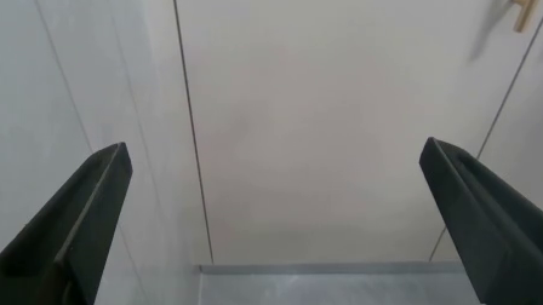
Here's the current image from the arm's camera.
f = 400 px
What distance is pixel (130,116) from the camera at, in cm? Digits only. 39.3
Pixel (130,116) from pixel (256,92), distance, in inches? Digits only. 7.4
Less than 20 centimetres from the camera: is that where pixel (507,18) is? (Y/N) N.
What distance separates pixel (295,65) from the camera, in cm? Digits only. 50.6
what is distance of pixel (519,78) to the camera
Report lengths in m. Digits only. 0.531
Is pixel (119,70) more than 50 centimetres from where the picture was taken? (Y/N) N.
